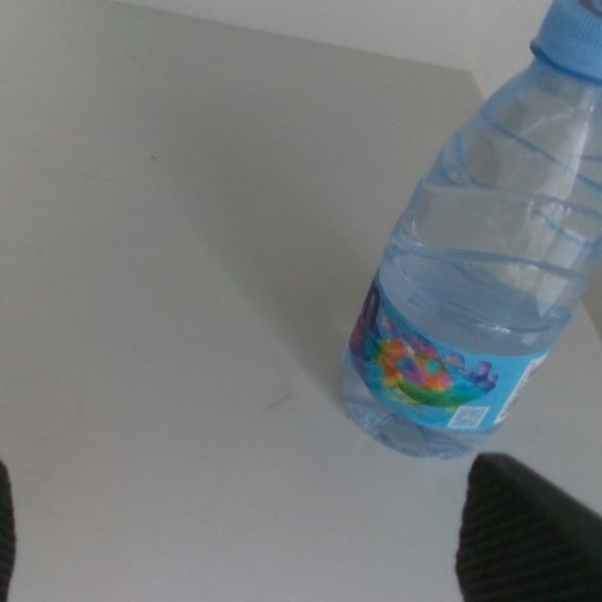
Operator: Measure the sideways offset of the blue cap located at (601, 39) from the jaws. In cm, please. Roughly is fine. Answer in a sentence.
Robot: The side-to-side move that centers the gripper on the blue cap located at (601, 39) is 10cm right.
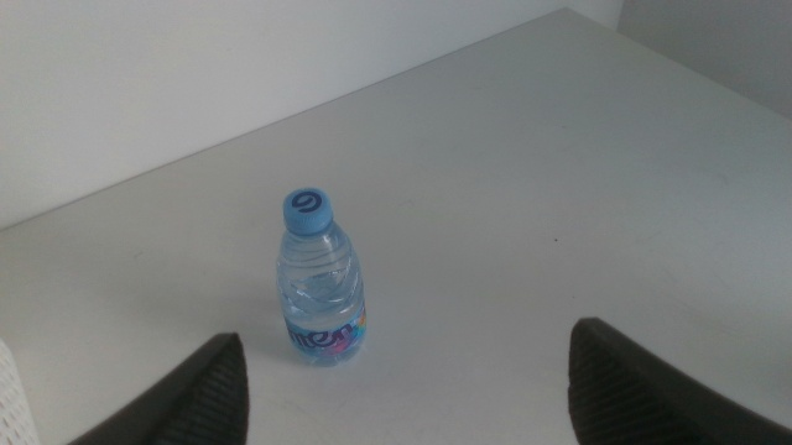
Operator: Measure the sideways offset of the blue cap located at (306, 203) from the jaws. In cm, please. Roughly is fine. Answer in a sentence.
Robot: The side-to-side move that centers the gripper on the blue cap located at (306, 203) is 6cm left.
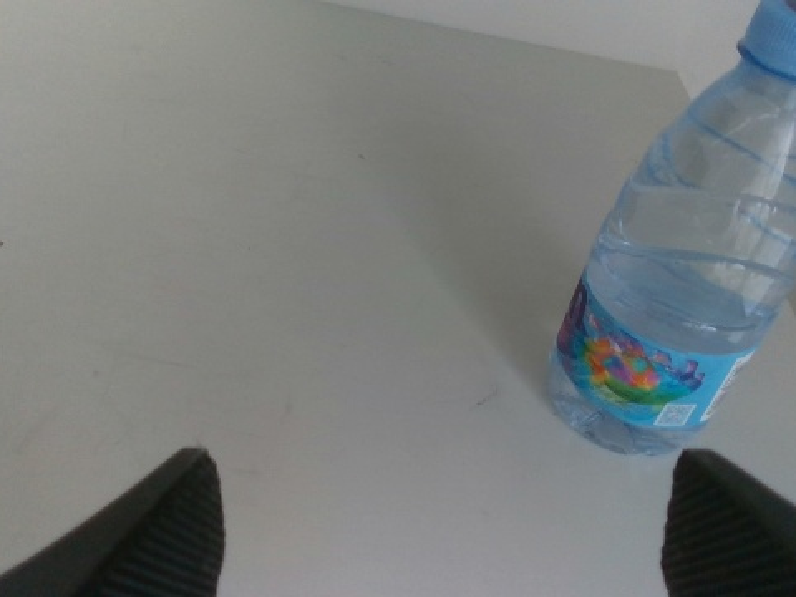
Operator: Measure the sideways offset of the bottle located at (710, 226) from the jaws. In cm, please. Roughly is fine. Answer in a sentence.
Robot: The side-to-side move that centers the gripper on the bottle located at (710, 226) is 8cm right.
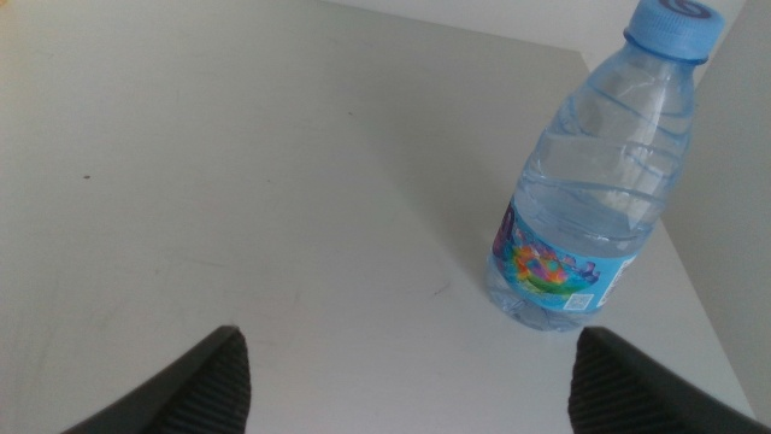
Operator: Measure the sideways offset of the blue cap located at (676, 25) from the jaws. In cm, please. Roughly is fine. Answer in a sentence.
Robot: The side-to-side move that centers the gripper on the blue cap located at (676, 25) is 10cm right.
